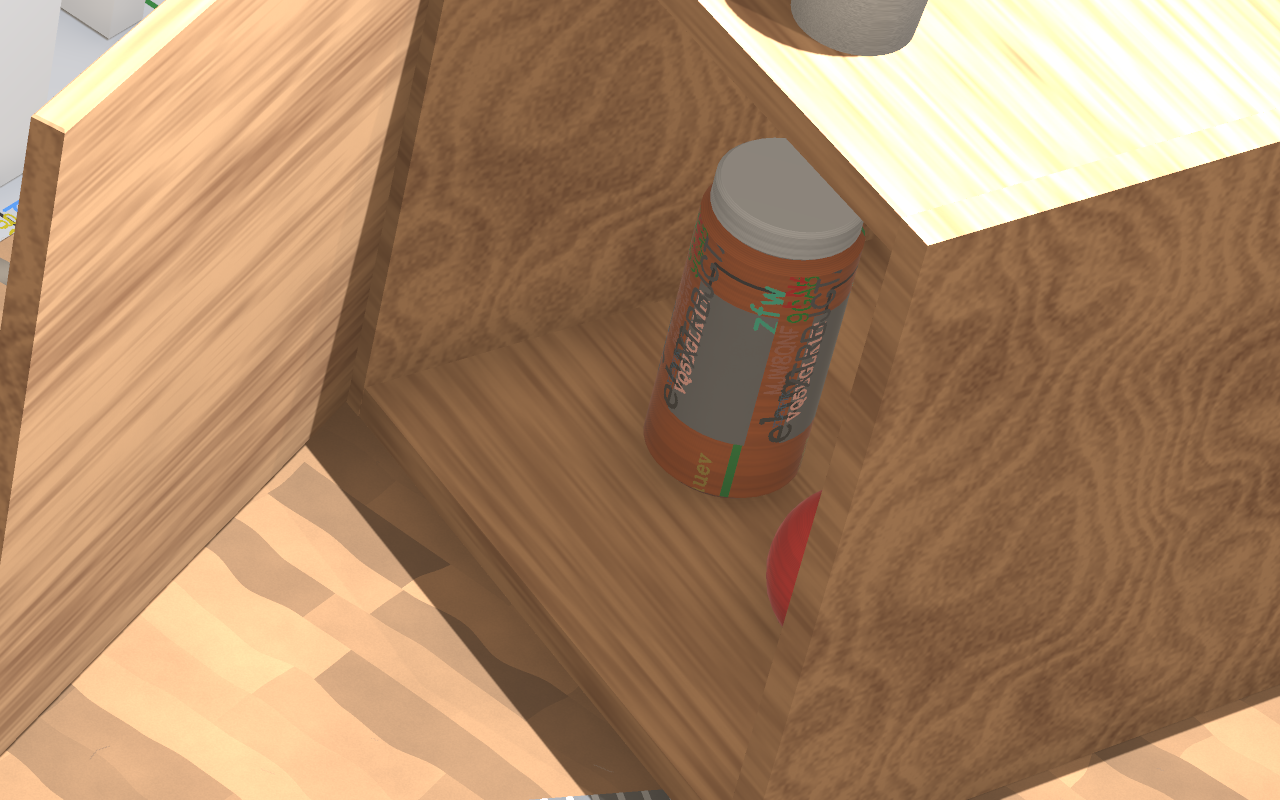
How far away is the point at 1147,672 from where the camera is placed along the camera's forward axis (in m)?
2.120

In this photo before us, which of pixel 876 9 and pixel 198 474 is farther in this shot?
pixel 198 474

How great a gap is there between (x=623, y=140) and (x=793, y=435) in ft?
0.476

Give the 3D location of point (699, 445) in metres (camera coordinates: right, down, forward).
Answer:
(0.025, 0.019, 2.165)

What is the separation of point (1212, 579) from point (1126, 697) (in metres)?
0.064

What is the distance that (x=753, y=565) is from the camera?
2161mm

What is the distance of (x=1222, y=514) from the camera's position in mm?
2070

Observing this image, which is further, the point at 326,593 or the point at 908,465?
the point at 326,593

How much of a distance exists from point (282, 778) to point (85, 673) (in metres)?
0.093

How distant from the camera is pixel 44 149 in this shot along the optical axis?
5.883 feet

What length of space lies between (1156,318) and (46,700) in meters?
0.464

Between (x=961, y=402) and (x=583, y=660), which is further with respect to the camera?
(x=583, y=660)

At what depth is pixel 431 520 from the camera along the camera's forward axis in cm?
216.9

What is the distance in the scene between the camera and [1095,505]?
2.009 meters

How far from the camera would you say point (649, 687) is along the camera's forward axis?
2.094 meters

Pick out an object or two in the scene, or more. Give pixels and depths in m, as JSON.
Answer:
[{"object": "jar", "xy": [753, 324], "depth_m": 2.117}]

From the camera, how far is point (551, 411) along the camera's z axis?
7.247 ft

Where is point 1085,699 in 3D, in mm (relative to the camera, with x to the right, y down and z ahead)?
(182, 122, 2105)
